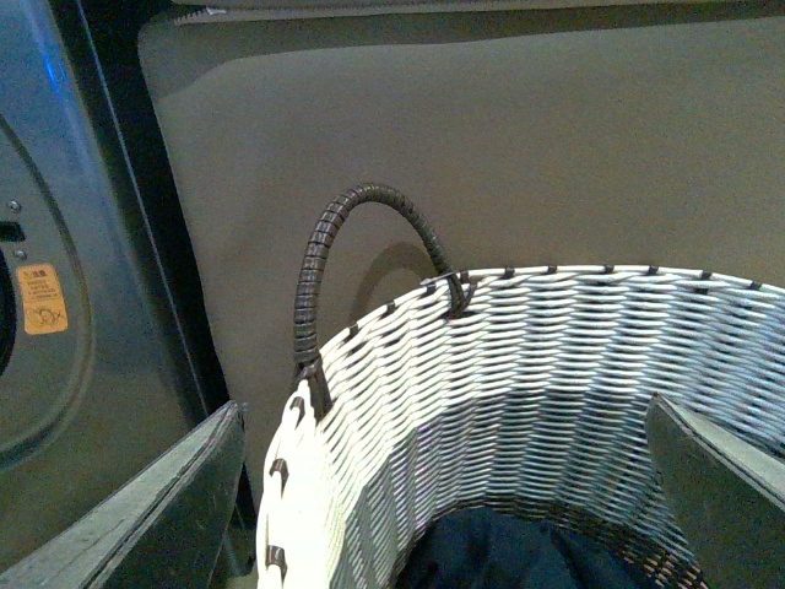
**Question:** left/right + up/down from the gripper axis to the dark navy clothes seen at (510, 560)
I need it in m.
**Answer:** To line the gripper up with the dark navy clothes seen at (510, 560) in its own frame, it should move 0.097 m to the right and 0.351 m down.

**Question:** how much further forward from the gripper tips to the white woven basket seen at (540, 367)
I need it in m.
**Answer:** 0.244 m or so.

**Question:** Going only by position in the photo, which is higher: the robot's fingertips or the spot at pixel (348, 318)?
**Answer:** In the photo, the spot at pixel (348, 318) appears higher than the robot's fingertips.

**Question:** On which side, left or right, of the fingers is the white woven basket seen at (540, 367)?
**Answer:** Should be right.

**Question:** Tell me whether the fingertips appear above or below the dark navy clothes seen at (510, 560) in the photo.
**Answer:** In the photo, the fingertips are above the dark navy clothes seen at (510, 560).

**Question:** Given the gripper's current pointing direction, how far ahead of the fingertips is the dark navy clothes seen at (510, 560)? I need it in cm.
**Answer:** 18.5 cm from the fingertips.

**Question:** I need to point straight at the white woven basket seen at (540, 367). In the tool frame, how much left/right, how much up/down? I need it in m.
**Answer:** Move 0.112 m to the right and 0.179 m down.

